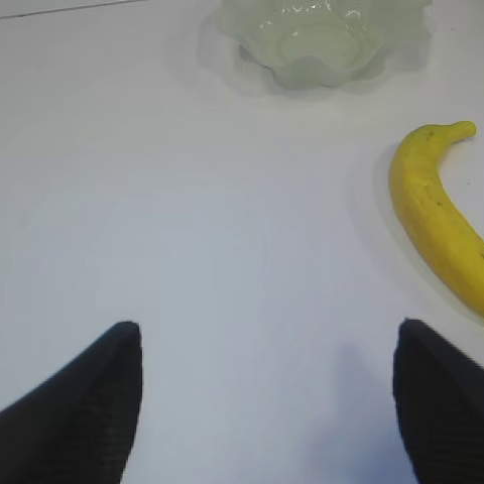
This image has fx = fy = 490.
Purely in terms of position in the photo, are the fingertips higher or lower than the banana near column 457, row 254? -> lower
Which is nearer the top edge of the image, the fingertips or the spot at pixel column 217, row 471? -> the fingertips
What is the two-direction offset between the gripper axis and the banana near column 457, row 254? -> right by 13.7 cm / down by 7.2 cm
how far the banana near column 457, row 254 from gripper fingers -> ~26.9 cm
